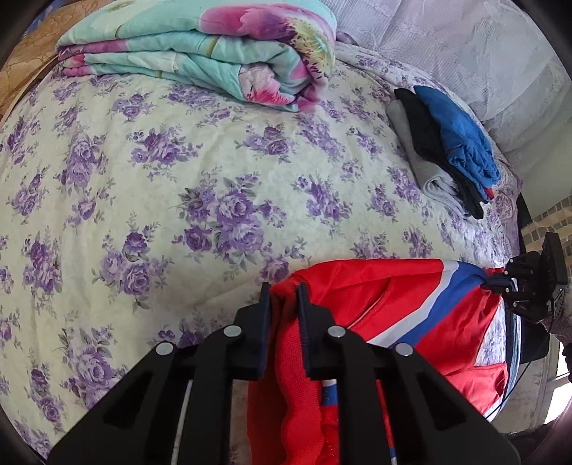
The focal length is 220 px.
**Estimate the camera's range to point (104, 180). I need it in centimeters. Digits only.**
12.4

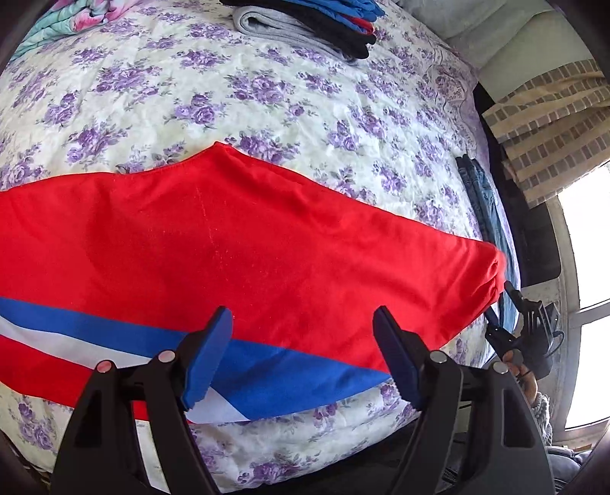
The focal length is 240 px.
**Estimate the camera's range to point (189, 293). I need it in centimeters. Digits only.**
13.0

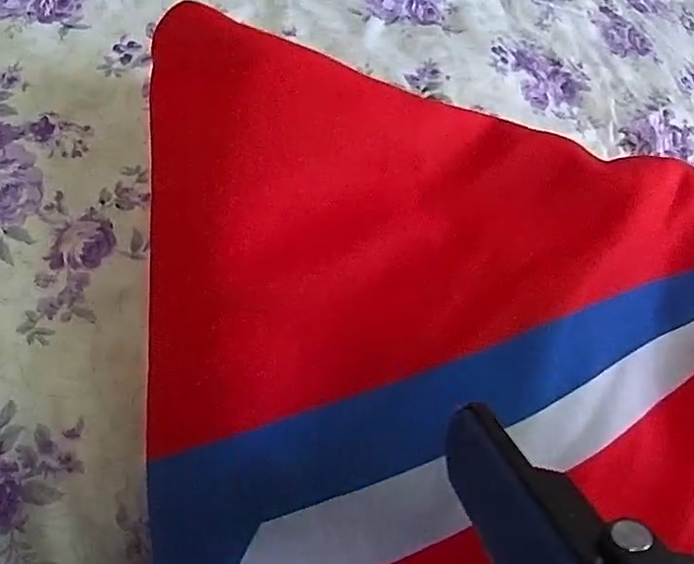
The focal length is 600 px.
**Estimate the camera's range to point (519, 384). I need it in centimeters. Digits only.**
13.9

